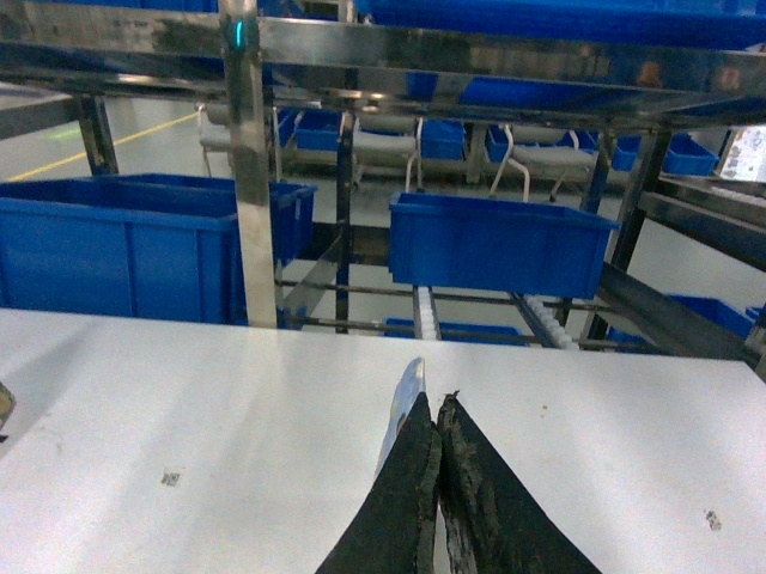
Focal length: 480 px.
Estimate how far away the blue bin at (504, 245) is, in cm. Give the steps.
Physical span ~ 44.8 cm
Edge pixels: (390, 236), (602, 254)
Span in the image = sqrt((602 - 390)**2 + (254 - 236)**2) = 213 px
Distance = focal length * physical span / span in the image = 480 * 44.8 / 213 = 101.0 cm
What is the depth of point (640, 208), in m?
1.156
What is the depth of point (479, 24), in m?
0.455
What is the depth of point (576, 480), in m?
0.432
